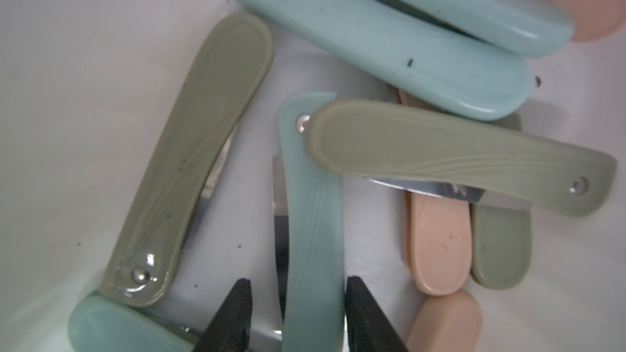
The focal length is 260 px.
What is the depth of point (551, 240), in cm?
10.7
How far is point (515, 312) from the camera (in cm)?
10.7
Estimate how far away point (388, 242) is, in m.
0.10
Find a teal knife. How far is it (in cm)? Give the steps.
Pixel: (310, 209)
Edge pixels: (289, 233), (343, 232)
Size in pixels = √((343 − 289)² + (233 − 232)²) = 54 px
Real size ≈ 1.7 cm
Distance from the camera = focal length × real size ÷ size in pixels = 260 × 1.7 ÷ 54 = 8.2 cm
